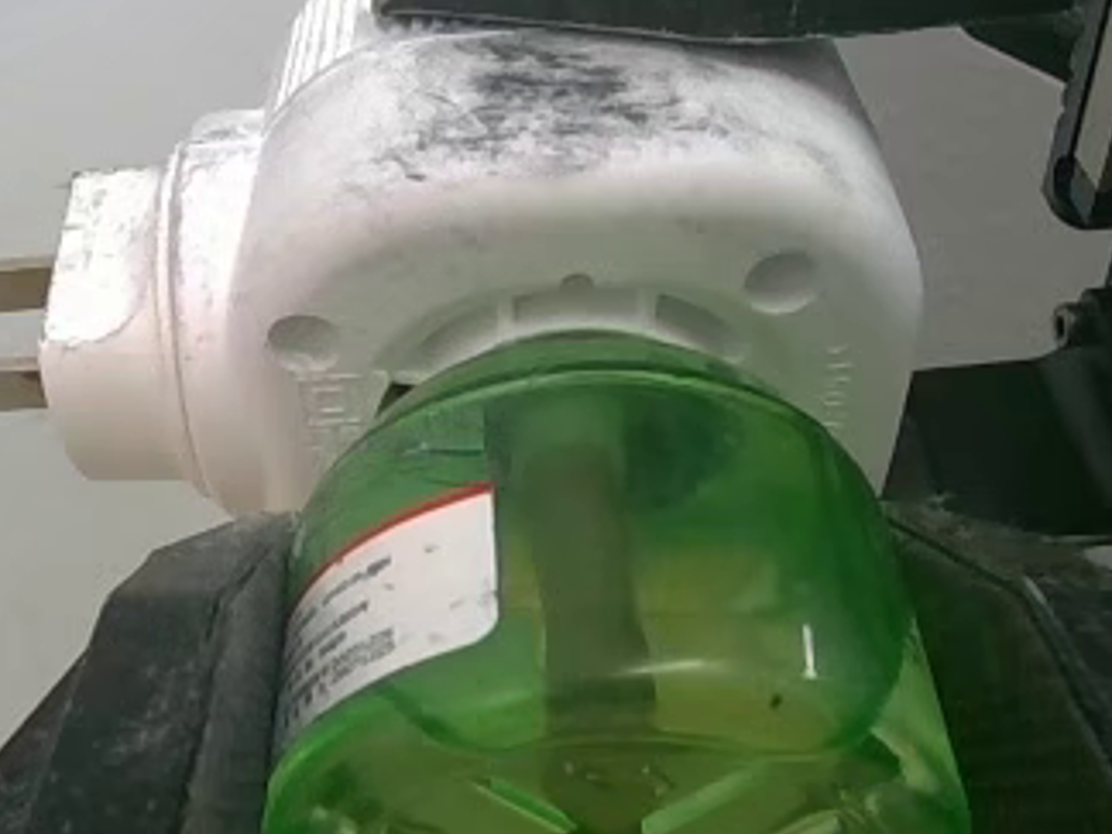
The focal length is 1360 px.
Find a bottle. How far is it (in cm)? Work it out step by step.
Location: (619, 770)
Edge pixels: (283, 679), (928, 679)
Size in the image = 928 - 283 = 645 px
True size: about 3.7 cm
Depth = focal length * true size / size in the image = 1360 * 3.7 / 645 = 7.8 cm
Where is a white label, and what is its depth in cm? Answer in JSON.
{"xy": [403, 598], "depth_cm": 7.8}
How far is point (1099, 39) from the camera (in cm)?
11.0
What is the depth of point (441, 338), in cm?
9.9
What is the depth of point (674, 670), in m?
0.072
